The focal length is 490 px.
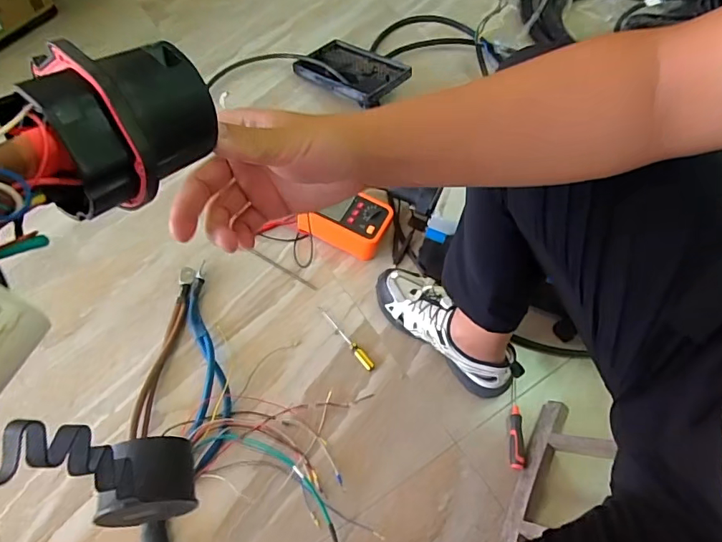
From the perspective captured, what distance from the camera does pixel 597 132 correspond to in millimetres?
341

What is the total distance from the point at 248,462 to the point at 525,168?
58.8 cm

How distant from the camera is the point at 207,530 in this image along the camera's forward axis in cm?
69.2

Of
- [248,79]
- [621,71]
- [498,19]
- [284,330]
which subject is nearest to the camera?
[621,71]

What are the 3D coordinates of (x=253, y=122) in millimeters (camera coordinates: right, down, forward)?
(-71, -98, 321)

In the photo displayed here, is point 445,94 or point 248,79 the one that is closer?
point 445,94

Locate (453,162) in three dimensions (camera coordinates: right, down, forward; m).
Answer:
(0.068, -0.080, 0.356)

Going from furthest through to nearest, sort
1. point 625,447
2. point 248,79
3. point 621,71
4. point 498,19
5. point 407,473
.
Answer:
1. point 498,19
2. point 248,79
3. point 407,473
4. point 625,447
5. point 621,71

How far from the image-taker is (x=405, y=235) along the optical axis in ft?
3.151

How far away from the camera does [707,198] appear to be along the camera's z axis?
412 mm

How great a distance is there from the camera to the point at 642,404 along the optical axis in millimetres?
418

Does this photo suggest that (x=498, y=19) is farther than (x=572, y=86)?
Yes

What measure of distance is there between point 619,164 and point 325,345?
58.0 cm

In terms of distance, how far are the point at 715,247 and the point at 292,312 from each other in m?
0.634

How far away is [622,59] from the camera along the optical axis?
1.083 ft

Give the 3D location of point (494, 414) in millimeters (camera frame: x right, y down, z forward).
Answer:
(219, 235, 797)

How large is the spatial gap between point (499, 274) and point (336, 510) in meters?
0.408

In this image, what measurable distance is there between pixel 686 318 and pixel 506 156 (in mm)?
210

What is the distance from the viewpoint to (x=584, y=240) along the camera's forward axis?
449 millimetres

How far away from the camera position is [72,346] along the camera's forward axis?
80.9cm

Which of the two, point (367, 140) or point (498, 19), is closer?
point (367, 140)

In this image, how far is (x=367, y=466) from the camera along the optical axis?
738 millimetres

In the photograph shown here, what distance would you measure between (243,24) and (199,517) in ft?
3.857
